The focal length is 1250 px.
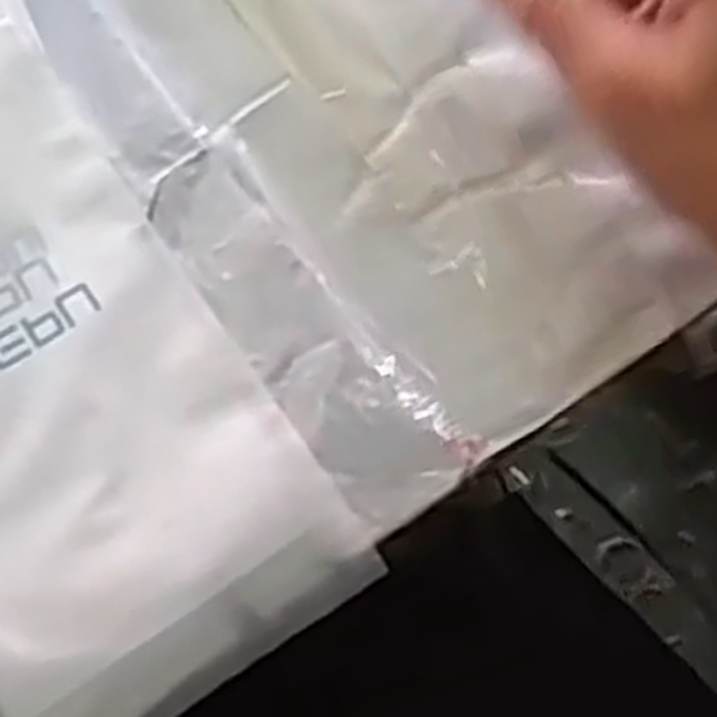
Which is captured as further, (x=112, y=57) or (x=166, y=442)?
(x=112, y=57)

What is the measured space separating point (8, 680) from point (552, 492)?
81.2cm

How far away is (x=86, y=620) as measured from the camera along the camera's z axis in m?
0.342

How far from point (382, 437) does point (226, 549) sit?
0.056 metres

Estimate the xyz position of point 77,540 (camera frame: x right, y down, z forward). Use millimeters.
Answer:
(-80, 52, 349)

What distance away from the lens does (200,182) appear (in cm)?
38.7

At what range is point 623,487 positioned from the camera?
3.597 ft

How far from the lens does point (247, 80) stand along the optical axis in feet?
1.313

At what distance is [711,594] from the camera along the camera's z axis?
1.109 metres

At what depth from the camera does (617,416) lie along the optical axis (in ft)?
3.589

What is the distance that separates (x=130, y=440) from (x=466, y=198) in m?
0.130

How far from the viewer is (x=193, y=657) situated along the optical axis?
34.8 cm

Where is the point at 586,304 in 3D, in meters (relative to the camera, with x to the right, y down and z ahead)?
(0.070, -0.017, 0.391)

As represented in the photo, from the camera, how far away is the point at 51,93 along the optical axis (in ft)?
1.276

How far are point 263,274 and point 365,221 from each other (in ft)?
0.123

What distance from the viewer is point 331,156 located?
0.395m

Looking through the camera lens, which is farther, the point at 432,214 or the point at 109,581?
the point at 432,214

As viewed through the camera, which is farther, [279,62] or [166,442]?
[279,62]

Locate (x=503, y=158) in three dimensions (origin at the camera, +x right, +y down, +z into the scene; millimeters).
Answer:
(46, -63, 400)

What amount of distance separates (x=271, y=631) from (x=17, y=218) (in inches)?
5.78

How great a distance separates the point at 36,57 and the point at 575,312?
187mm
